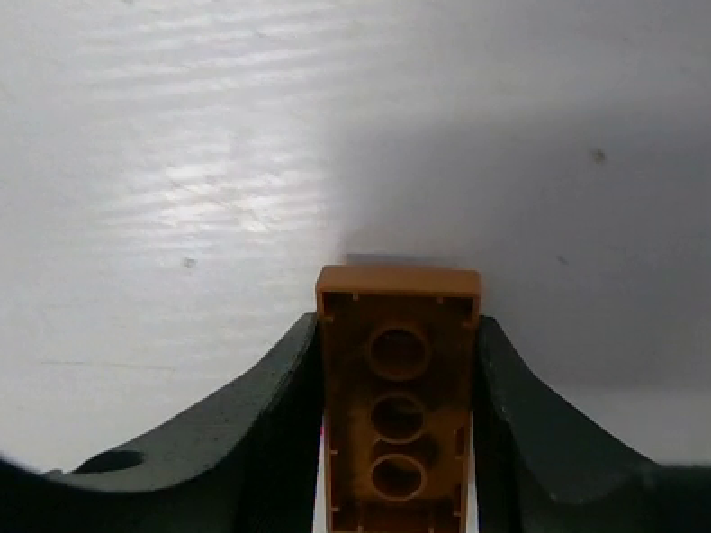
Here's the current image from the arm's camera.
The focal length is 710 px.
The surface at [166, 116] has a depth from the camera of 139 mm.
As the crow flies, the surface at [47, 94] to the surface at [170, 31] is 29 mm.
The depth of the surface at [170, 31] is 132 mm.
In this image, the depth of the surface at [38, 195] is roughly 152 mm.
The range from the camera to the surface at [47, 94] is 142 mm.
